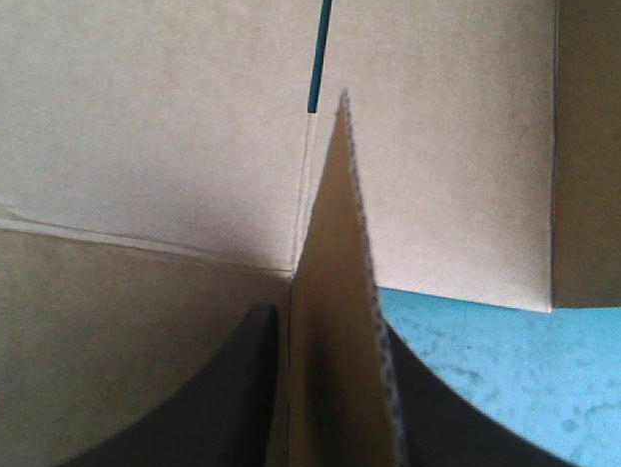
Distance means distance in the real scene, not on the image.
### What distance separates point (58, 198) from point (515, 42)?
196 millimeters

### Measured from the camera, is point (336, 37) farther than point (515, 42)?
nope

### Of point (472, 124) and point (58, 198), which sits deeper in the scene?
point (472, 124)

